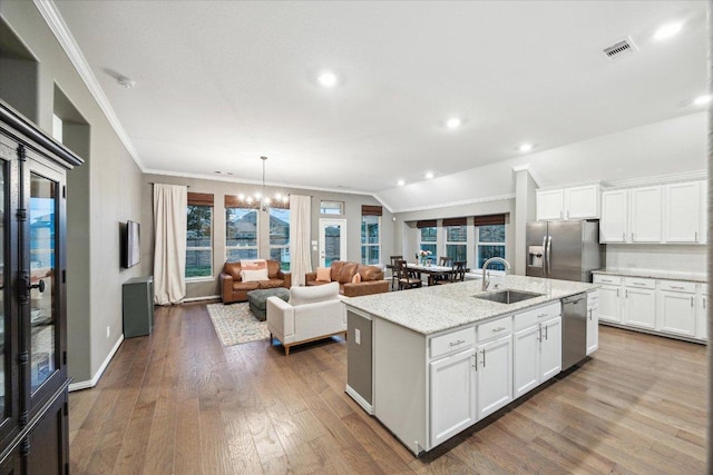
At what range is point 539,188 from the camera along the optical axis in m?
5.46

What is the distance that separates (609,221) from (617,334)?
1810 millimetres

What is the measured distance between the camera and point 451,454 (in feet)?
6.27

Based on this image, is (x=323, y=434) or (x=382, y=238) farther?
(x=382, y=238)

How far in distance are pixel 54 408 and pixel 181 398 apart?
4.83ft

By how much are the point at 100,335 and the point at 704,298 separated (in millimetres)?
7528

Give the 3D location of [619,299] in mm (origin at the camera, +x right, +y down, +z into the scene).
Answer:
(4155, 984, 4414)

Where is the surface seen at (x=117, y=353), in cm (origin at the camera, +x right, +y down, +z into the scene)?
(-302, 146, 354)

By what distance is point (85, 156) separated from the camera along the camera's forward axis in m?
2.68

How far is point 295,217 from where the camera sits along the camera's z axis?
7664mm

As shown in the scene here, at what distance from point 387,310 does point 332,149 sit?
322 cm

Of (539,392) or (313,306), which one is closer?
(539,392)

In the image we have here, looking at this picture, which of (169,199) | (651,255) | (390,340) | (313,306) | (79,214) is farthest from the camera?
(169,199)

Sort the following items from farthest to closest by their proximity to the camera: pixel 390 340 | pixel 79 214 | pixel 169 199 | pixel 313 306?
pixel 169 199
pixel 313 306
pixel 79 214
pixel 390 340

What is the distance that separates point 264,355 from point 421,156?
4.10 m

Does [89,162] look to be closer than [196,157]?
Yes

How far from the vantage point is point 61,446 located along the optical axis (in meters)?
1.38

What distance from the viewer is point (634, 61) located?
2330 millimetres

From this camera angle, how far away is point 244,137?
13.3ft

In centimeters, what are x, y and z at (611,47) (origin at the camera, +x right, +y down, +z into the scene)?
(194, -145, 213)

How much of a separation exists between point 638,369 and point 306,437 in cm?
362

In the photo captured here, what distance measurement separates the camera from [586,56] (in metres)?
2.25

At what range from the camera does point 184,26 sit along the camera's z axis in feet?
6.26
